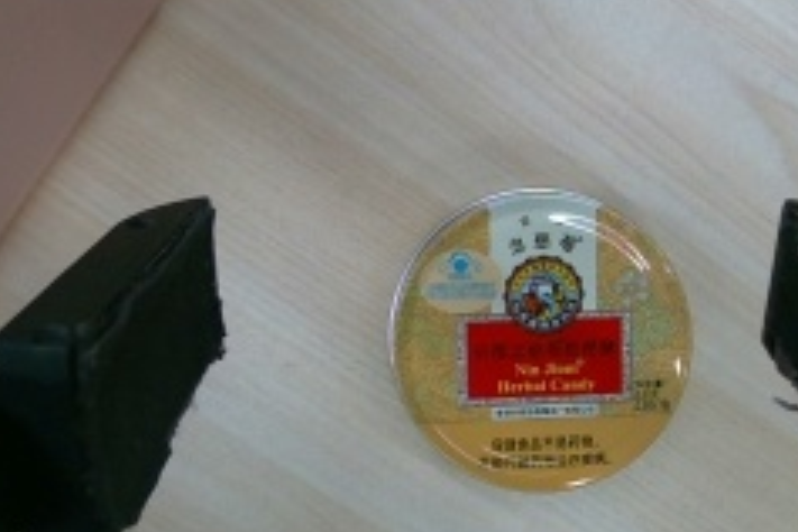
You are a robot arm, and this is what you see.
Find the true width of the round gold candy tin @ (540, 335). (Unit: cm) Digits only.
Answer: 7.0
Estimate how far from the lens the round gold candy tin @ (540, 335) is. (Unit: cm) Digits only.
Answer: 16.7
